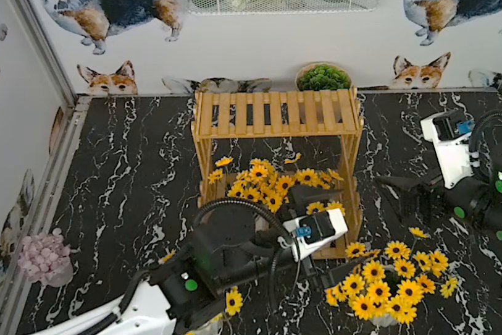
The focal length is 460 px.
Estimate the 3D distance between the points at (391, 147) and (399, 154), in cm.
2.6
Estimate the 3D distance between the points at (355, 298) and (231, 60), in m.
0.689
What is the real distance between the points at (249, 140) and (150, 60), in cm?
34.1
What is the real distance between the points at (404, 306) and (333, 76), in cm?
56.5
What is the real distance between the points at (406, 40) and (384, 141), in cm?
25.9
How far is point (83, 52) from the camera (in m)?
1.159
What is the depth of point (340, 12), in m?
0.931
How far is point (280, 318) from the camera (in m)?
0.871
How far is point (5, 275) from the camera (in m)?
0.969
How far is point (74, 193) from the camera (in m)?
1.050
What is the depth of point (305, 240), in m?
0.546
